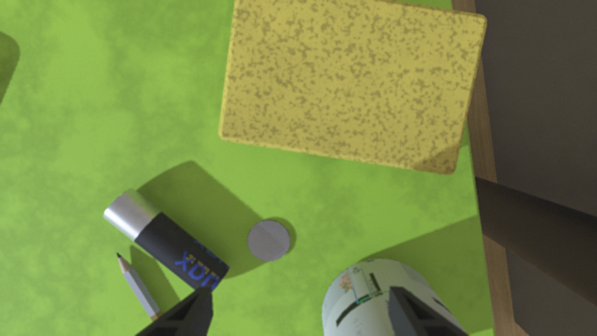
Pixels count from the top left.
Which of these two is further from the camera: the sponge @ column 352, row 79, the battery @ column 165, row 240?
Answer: The battery
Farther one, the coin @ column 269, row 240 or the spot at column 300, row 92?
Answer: The coin @ column 269, row 240
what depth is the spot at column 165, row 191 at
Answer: About 0.211 meters
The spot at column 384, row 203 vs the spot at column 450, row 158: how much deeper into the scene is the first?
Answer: About 0.045 meters
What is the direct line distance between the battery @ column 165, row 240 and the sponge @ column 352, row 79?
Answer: About 0.125 meters
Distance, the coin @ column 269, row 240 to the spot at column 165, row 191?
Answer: About 0.065 meters
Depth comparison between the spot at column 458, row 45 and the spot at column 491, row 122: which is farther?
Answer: The spot at column 491, row 122
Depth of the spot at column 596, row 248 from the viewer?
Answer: About 0.374 meters
